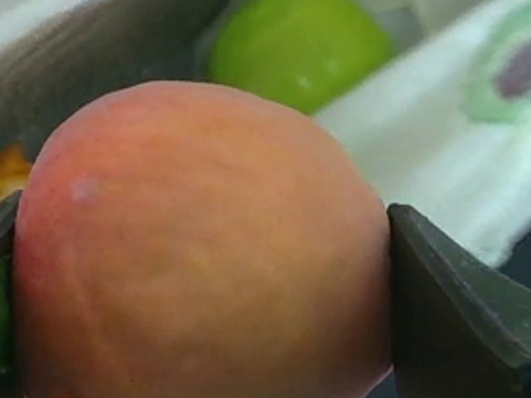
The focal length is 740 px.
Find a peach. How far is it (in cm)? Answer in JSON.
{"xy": [201, 267], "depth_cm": 10.5}
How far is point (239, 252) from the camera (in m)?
0.107
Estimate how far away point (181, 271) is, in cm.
10.5
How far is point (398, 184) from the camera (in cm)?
20.5
